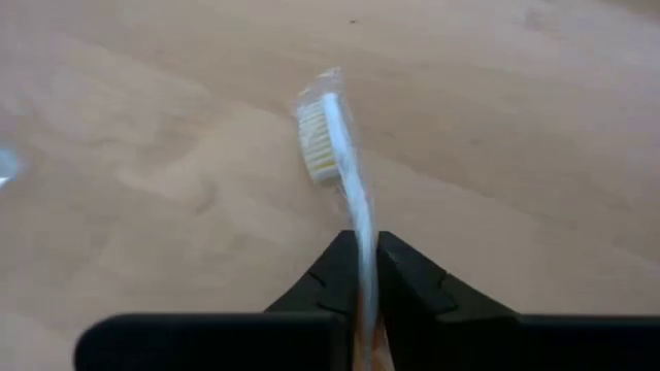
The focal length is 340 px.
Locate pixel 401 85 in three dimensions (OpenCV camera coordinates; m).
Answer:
(0.029, -0.042, 0.138)

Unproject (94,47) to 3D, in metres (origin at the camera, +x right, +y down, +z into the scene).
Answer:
(-0.098, -0.057, 0.135)

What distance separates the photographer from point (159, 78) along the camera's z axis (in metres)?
0.13

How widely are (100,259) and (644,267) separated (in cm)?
18.5

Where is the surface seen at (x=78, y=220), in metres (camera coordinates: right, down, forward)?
(-0.085, 0.011, 0.111)

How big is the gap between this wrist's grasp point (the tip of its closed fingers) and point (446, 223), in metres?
0.03

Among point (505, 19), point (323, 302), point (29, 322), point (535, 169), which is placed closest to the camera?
point (323, 302)

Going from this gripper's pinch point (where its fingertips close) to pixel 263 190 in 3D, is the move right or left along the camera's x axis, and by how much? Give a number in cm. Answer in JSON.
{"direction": "left", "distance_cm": 3.5}

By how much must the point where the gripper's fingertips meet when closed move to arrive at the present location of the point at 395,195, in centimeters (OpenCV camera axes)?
(1.3, -1.5, 1.1)

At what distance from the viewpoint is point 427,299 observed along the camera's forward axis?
0.206ft

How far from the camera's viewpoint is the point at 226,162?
0.399ft

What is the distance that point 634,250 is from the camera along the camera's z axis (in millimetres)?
117

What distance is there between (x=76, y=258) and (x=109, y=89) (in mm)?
66

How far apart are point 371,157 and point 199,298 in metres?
0.08

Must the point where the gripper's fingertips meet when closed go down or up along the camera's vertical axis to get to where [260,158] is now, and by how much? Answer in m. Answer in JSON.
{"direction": "up", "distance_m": 0.029}

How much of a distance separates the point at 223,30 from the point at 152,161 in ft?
0.21

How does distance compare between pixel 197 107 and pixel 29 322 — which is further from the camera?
pixel 197 107

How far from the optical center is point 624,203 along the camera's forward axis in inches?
4.88

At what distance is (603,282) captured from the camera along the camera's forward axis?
11.3 centimetres

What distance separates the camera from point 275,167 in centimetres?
12.2

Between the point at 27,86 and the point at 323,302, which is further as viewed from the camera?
the point at 27,86

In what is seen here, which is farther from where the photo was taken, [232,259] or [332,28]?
[332,28]

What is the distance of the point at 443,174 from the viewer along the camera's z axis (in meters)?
0.12

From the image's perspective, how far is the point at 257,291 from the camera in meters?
0.11

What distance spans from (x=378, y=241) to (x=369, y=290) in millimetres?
14

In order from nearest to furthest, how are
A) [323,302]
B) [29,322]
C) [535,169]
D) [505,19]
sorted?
1. [323,302]
2. [29,322]
3. [535,169]
4. [505,19]

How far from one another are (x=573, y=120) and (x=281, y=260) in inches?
5.14
